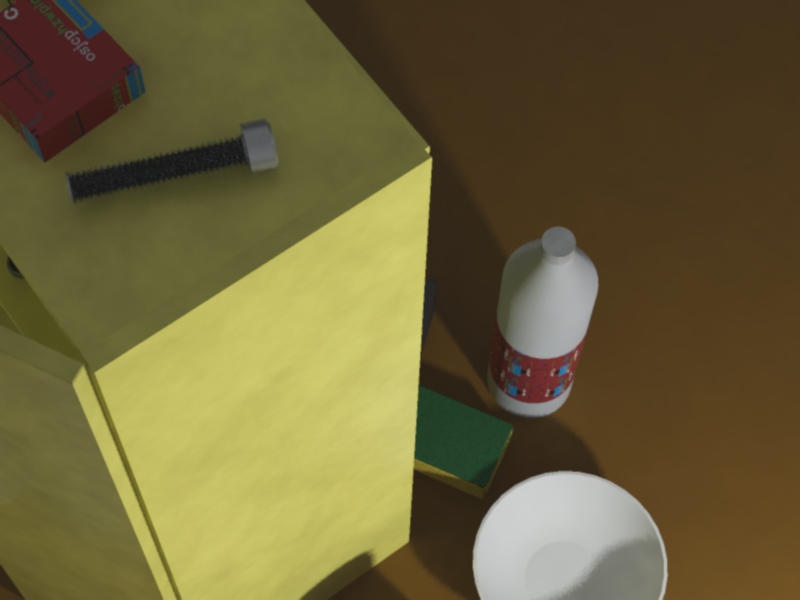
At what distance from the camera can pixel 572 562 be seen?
1.68 meters

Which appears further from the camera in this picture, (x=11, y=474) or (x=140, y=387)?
(x=11, y=474)

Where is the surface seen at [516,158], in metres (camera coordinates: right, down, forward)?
(0.129, -0.156, 1.877)

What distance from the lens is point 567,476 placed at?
166.0cm

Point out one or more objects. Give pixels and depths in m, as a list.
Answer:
- sponge (458, 442): 1.692 m
- bolt (187, 162): 0.970 m

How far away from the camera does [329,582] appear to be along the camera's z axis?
5.304 ft

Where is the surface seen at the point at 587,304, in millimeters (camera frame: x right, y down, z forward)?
(170, 4, 1539)

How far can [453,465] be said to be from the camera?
1.68 m

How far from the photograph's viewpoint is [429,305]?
5.653 feet

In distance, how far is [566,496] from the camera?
1.68 meters

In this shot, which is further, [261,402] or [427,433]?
[427,433]

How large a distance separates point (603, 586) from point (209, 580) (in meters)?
0.47

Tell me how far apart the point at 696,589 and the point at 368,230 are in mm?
789

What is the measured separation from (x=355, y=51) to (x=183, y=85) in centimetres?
93.1

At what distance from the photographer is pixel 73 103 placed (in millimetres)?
978

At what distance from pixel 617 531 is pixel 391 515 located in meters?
0.25

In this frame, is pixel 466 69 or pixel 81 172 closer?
pixel 81 172

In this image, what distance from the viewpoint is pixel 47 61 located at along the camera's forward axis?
990 millimetres
